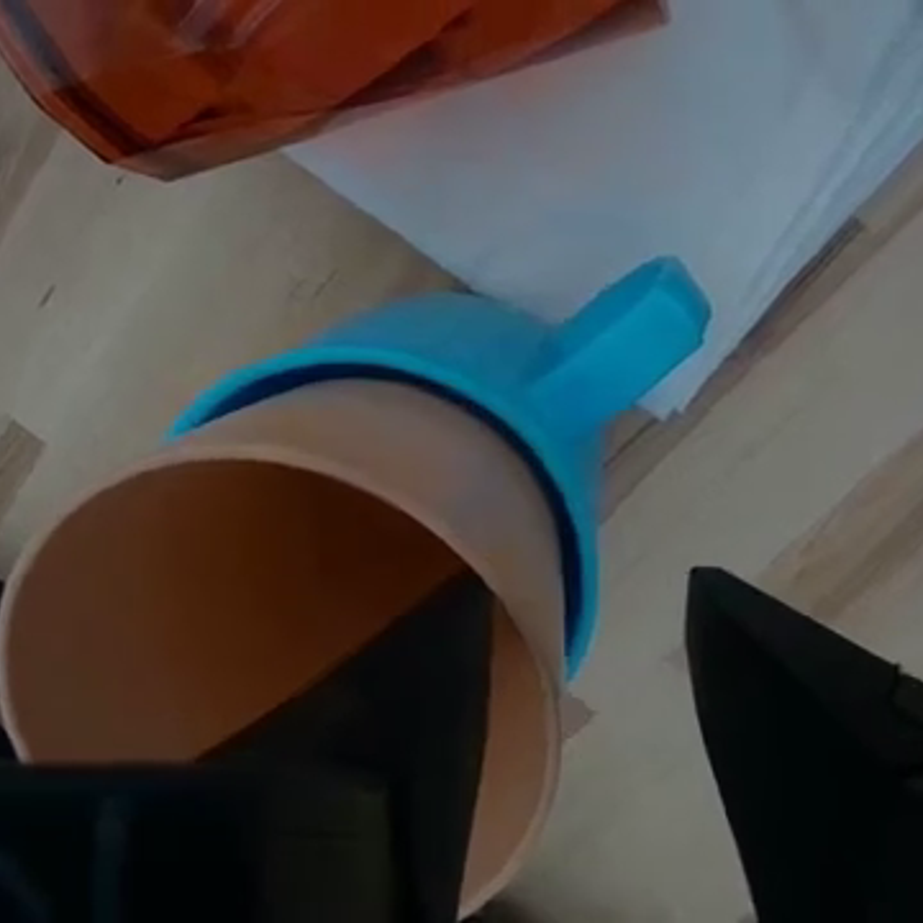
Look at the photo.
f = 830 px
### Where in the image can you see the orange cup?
(280, 629)

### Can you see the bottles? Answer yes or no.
no

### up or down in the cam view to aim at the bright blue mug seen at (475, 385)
up

